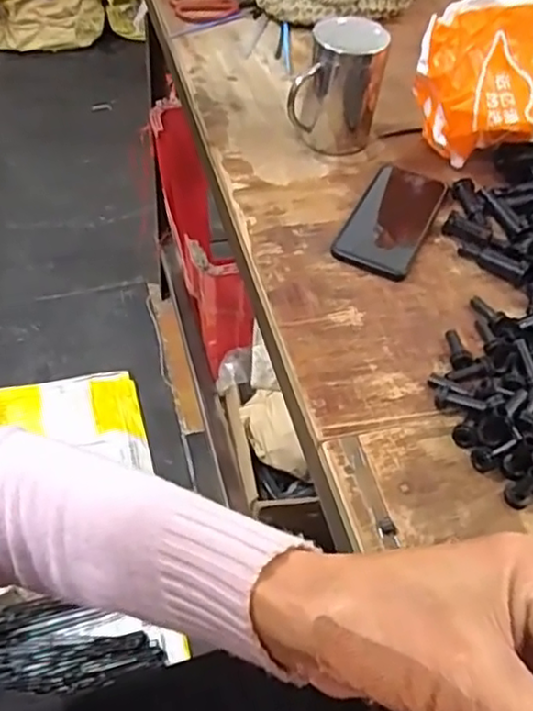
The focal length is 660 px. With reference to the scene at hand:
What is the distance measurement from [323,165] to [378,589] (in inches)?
21.89

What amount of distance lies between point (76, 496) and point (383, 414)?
0.275 m

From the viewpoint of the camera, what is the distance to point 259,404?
1.088 metres

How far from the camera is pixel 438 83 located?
630 millimetres

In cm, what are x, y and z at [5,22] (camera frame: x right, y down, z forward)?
(-83.2, -106.4, 204.2)

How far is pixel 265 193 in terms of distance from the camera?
0.670m

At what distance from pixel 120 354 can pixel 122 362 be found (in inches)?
0.89

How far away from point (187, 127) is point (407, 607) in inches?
39.71

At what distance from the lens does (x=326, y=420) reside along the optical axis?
0.509 m

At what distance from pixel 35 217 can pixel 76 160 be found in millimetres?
281

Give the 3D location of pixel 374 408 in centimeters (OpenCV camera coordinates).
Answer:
(8.4, 4.1, 52.0)

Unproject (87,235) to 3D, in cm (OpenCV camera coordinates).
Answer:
(-44.3, -29.9, 160.9)

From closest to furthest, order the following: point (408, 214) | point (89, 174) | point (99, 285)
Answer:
point (408, 214)
point (99, 285)
point (89, 174)

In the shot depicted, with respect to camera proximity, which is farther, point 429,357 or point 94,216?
point 94,216

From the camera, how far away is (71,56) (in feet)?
6.886

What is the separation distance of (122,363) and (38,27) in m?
1.343

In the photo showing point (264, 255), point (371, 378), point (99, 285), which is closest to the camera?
point (371, 378)

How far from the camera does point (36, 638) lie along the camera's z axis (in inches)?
41.21

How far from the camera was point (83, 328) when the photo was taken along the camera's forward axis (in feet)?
4.729

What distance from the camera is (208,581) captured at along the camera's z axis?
256mm

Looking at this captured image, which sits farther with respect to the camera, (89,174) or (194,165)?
(89,174)

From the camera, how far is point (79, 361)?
4.530 feet

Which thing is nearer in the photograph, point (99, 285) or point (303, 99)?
point (303, 99)
